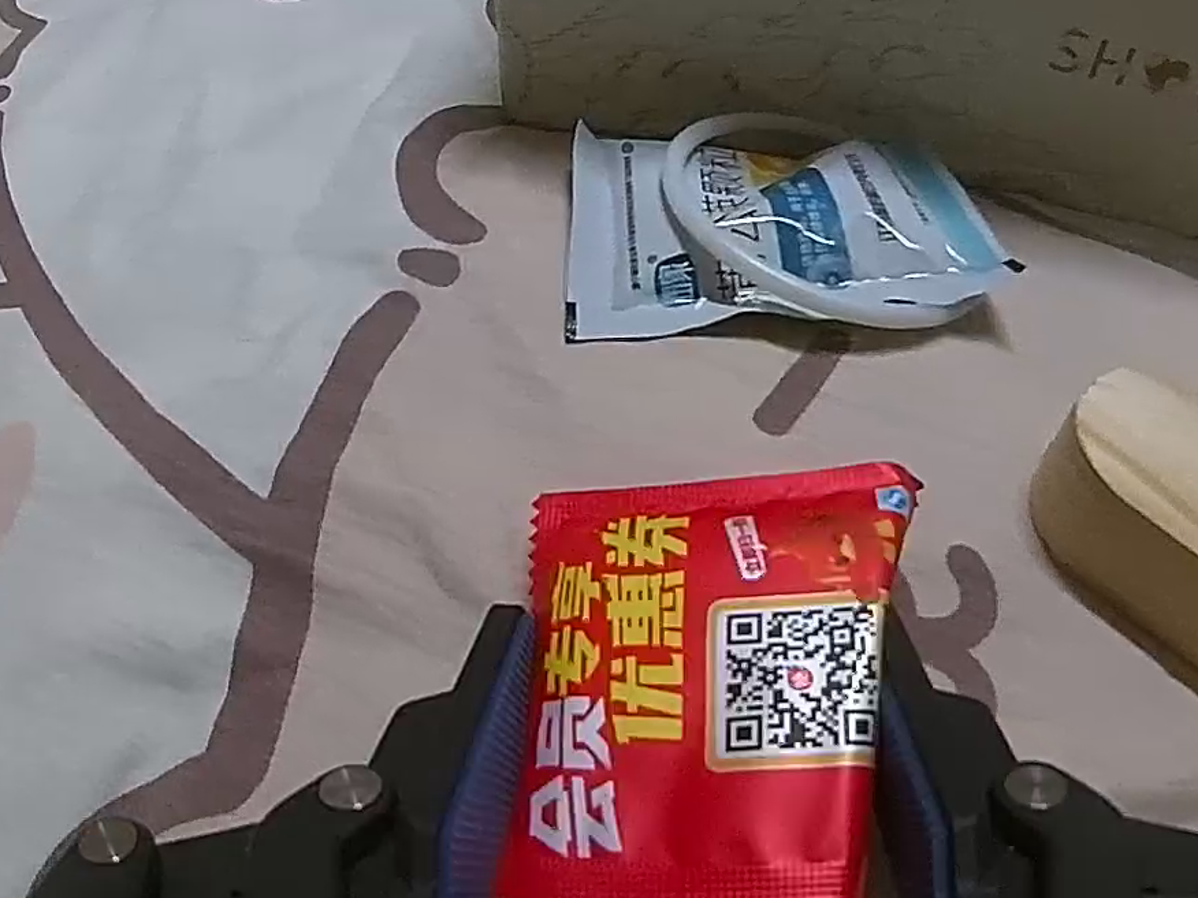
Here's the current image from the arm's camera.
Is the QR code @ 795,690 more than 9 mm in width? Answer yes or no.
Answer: Yes
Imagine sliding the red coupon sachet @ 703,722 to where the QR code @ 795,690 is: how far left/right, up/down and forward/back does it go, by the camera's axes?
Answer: Right: 11 mm, up: 4 mm, forward: 0 mm
